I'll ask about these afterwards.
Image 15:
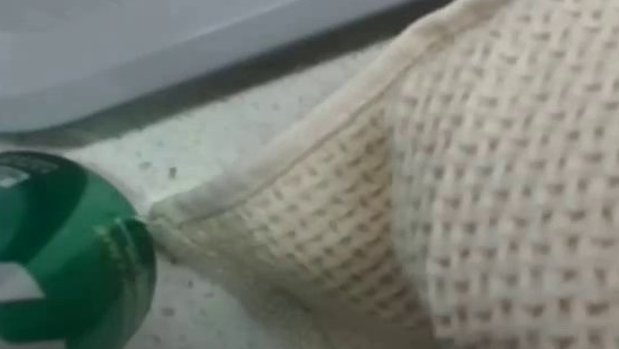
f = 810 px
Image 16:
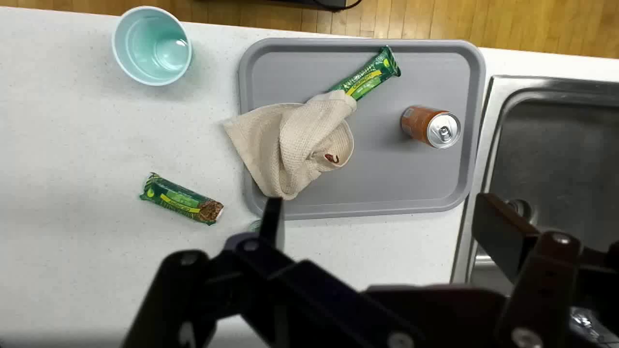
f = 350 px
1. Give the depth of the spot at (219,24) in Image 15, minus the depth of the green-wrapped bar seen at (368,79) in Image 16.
-15.2 in
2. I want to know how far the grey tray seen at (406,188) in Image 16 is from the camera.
about 25.8 in
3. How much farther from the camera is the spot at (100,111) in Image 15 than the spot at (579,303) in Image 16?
2.9 in
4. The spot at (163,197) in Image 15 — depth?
about 8.2 in
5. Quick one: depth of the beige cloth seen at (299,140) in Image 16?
about 20.5 in
